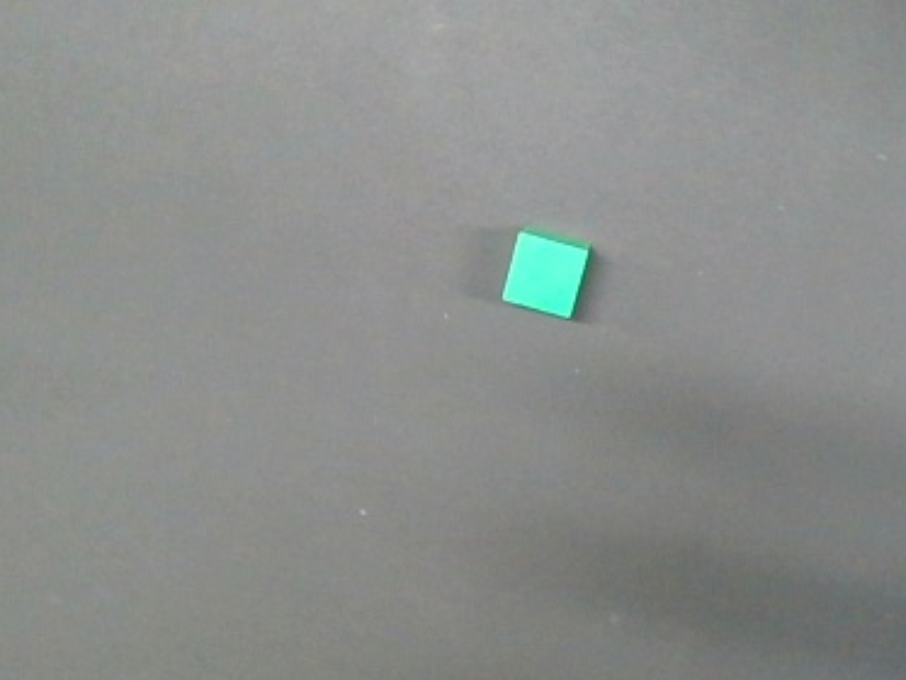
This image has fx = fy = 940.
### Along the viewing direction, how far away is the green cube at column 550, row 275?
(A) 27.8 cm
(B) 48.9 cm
B

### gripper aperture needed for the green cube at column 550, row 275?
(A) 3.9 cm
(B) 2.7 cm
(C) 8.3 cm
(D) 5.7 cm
A

